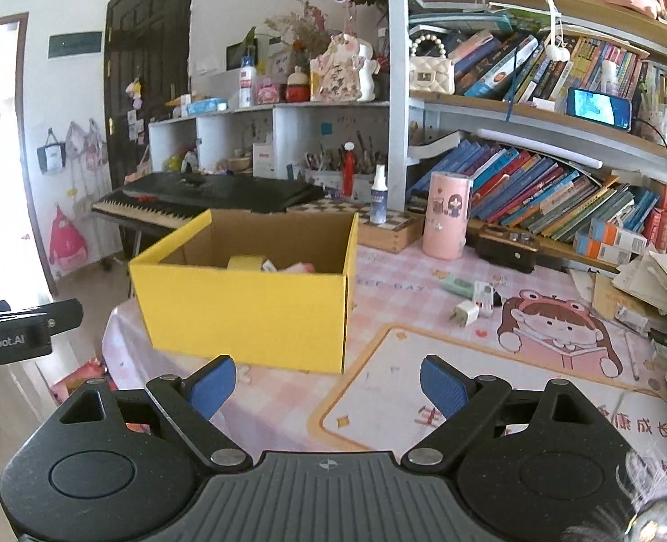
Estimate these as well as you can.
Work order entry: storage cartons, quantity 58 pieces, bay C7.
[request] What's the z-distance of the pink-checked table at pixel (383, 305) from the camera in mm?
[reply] 476
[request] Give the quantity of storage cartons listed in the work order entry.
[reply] 58 pieces
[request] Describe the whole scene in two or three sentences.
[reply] A black gripper with blue pads reaches toward a table covered with a pink checked cloth, where a yellow box, a pink cylindrical container and some small items sit. Shelves packed with books stand on the right, and a keyboard and white shelving with assorted objects are behind the table. A dark door and hanging bags are visible on the left.
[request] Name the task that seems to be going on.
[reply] Putting tabletop items into a box
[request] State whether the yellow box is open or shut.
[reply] The yellow box is open at the top.
